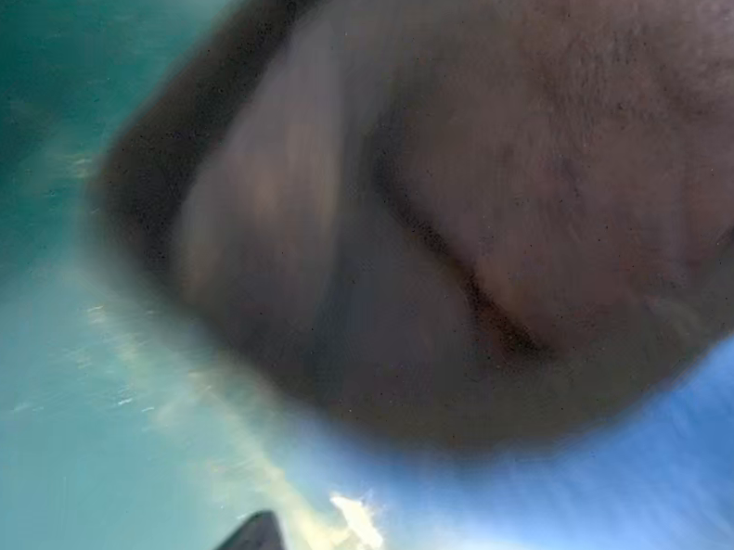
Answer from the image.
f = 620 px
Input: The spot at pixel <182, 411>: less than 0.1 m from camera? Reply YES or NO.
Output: NO
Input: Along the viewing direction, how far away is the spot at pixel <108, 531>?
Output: 38.4 cm
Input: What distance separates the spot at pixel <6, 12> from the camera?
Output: 28.6 cm
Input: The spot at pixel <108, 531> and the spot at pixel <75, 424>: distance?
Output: 5.9 cm
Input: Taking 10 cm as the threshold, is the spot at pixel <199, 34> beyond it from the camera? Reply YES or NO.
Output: YES
